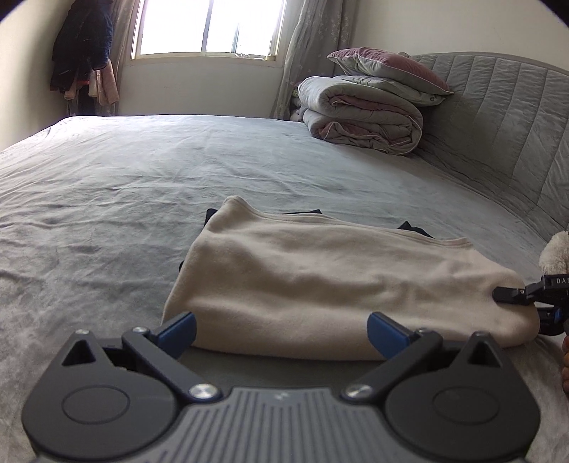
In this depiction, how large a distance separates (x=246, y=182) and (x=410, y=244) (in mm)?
290

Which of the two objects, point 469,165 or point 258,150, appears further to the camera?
point 469,165

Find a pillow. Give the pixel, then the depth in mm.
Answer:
(394,71), 834 mm

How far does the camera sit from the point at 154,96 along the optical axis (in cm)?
195.5

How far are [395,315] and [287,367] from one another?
0.102 metres

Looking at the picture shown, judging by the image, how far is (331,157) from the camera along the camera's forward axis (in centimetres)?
73.8

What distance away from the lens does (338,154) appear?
790mm

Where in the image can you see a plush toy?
(554, 252)

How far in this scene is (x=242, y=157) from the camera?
0.599 m

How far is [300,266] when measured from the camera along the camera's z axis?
238 mm

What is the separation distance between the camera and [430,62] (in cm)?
100.8

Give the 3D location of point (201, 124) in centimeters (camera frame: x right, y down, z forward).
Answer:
(-32.8, -52.3, 97.8)

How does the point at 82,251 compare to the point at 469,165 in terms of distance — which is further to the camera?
the point at 469,165

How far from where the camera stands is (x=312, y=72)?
203.2 cm

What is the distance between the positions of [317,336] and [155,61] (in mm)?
2684

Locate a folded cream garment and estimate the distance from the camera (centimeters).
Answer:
(338, 285), 22.2 centimeters

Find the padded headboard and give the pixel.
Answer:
(498, 124)

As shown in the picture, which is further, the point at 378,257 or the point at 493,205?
the point at 493,205

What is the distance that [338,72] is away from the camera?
2.059 metres

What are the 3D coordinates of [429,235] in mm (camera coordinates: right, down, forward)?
(232, -23, 368)

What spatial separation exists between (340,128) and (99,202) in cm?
90.8

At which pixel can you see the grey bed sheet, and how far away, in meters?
(142,177), 0.424 meters
